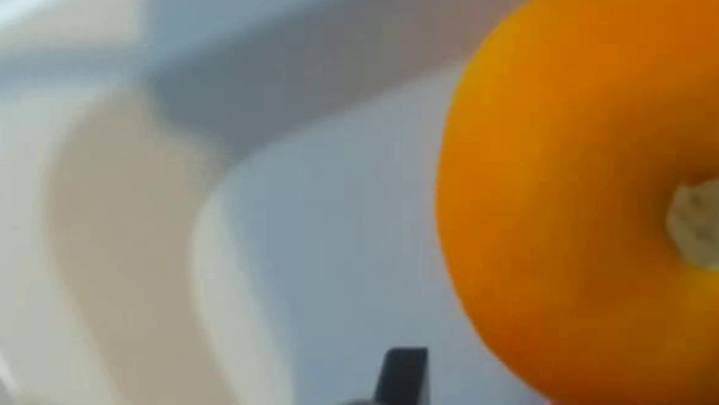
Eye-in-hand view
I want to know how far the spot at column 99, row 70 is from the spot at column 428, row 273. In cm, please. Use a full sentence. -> The estimated distance from the spot at column 428, row 273 to the spot at column 99, row 70 is 7.3 cm.
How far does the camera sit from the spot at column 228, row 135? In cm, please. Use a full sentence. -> The camera is separated from the spot at column 228, row 135 by 18.0 cm.
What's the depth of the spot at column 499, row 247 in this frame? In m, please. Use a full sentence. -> The estimated depth of the spot at column 499, row 247 from the camera is 0.128 m.
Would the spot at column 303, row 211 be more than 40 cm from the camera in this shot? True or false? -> False.
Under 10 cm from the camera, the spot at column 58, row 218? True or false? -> False.
